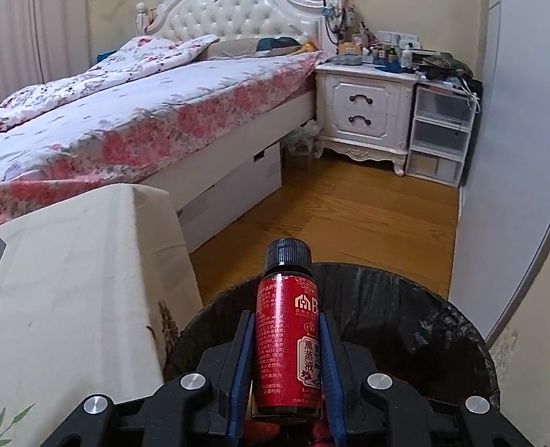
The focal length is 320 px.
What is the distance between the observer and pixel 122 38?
2580mm

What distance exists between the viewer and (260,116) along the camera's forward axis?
1290 mm

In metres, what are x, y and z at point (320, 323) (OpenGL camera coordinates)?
(0.016, -0.035, -0.108)

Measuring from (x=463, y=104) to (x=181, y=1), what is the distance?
2.184m

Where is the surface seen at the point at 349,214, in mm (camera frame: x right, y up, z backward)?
(326, 39, -1381)

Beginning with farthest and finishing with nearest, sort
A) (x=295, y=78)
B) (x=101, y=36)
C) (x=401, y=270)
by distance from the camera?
(x=101, y=36) → (x=295, y=78) → (x=401, y=270)

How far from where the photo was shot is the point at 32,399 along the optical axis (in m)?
0.135

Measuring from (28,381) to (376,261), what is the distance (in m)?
1.123

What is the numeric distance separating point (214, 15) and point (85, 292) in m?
2.399

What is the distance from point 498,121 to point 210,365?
99.2cm

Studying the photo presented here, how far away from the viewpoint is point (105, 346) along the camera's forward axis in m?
0.172

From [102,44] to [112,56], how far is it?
3.088ft

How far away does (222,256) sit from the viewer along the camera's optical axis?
1.207 m

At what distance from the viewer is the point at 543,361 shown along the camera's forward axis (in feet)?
0.657

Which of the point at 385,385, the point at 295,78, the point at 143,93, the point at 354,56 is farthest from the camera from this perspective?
the point at 354,56

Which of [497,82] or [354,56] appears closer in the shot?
[497,82]

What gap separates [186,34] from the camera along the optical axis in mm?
2165

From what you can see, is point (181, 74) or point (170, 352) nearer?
point (170, 352)

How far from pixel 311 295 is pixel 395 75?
157.7 cm

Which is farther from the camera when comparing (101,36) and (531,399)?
(101,36)

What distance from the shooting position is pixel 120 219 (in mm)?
292

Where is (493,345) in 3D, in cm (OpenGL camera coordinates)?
(31.2, -17.2, -35.8)

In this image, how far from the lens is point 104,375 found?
155 millimetres
